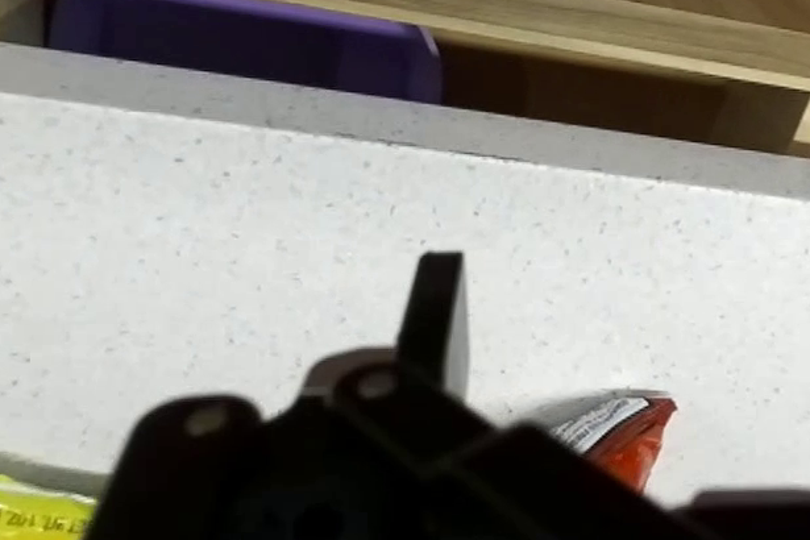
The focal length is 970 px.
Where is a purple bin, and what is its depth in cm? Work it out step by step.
Pixel: (129, 19)
Opposite edges: (55, 7), (439, 65)
Size in pixels = √((439 - 55)² + (65 - 7)²) = 388 px
True size ≈ 17.5 cm
Distance = focal length × true size / size in pixels = 970 × 17.5 / 388 = 43.8 cm
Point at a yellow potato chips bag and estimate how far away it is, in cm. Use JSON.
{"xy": [17, 523], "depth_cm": 39.9}
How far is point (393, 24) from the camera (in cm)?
48.2
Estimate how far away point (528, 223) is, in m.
0.381
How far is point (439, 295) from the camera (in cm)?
14.0
